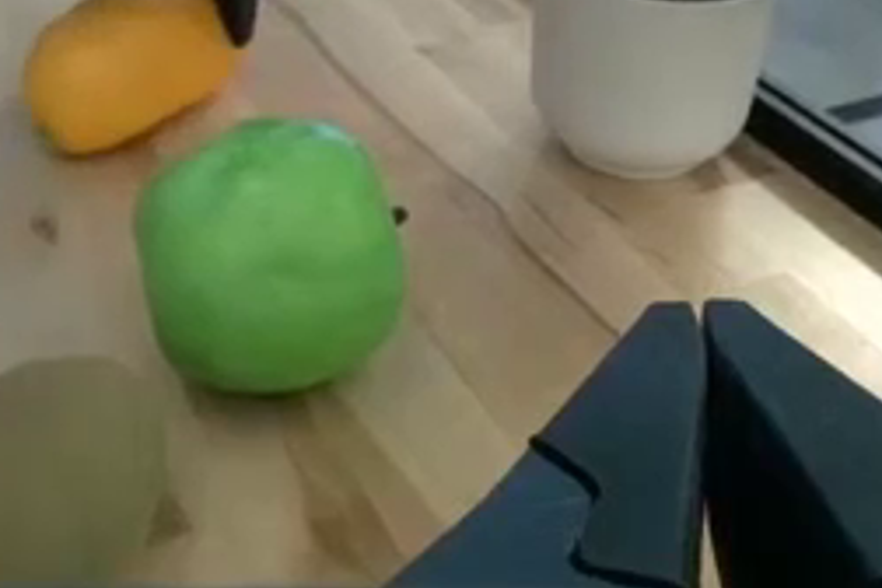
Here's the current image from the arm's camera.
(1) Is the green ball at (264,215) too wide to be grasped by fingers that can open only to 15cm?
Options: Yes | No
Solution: No
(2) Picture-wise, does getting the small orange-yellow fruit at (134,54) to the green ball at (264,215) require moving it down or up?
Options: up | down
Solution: down
